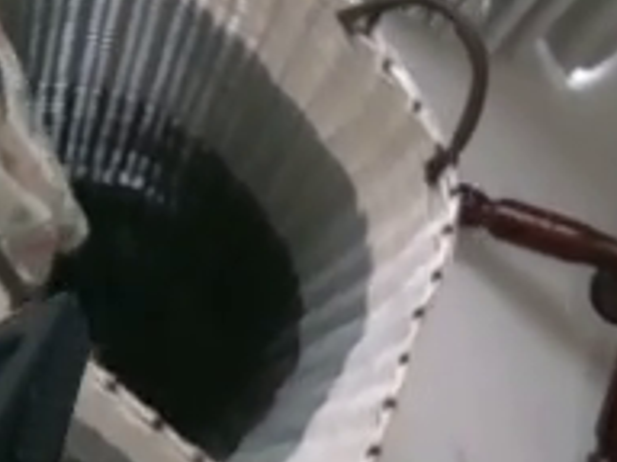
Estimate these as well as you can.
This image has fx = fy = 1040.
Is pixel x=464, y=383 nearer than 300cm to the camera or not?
yep
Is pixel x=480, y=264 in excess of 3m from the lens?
nope
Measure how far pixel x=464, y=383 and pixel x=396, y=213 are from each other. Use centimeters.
About 45cm, straight-line.
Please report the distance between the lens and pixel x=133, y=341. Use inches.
It's roughly 40in from the lens.
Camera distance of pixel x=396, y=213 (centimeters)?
Roughly 84cm from the viewpoint.
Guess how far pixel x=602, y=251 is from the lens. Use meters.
1.18m from the camera.
